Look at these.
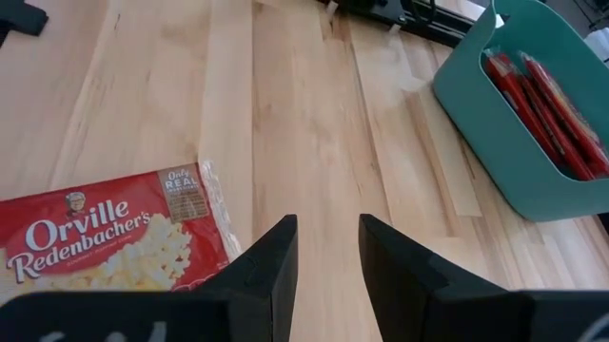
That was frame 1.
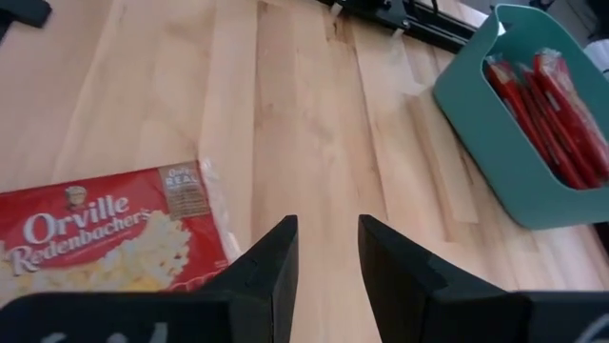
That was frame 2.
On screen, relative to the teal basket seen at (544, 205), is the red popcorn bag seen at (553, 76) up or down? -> up
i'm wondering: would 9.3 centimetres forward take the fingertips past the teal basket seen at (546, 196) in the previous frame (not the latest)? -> no
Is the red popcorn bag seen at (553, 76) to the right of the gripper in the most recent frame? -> yes
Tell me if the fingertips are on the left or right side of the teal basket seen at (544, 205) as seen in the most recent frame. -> left
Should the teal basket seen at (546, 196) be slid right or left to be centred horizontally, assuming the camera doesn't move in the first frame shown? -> left
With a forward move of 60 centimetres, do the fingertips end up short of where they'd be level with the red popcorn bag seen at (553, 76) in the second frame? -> no
